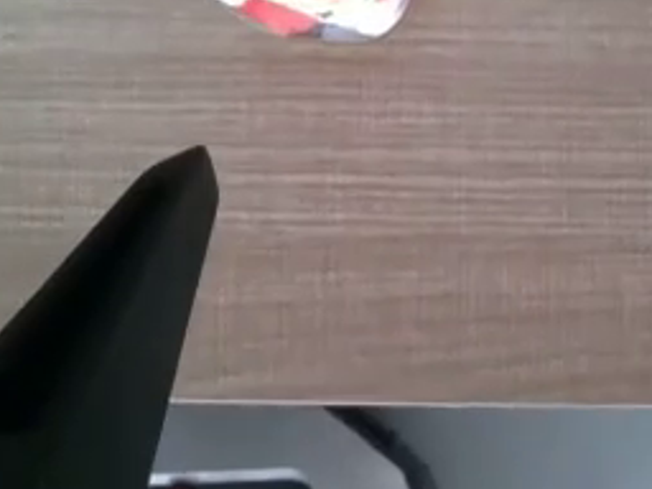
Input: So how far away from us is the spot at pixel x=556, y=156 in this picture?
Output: 269 millimeters
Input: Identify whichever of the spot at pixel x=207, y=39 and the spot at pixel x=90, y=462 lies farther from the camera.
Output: the spot at pixel x=207, y=39
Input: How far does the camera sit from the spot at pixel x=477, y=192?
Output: 274 millimeters
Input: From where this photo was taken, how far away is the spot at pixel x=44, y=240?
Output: 298 millimeters
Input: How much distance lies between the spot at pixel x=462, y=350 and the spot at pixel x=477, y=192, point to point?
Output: 53 millimeters
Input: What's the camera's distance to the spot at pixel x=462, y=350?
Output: 278 millimeters
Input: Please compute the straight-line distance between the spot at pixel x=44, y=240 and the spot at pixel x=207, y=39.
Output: 86 millimeters
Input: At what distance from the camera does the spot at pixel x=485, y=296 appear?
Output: 276 millimeters
